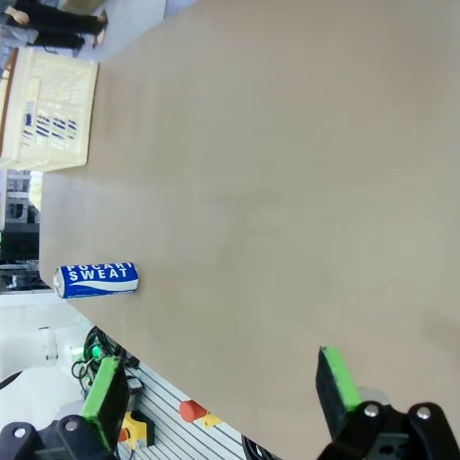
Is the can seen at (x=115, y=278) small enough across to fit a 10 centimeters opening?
Yes.
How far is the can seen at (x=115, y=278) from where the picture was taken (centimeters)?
52.3 centimeters.
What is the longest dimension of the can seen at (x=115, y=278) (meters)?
0.125 meters.
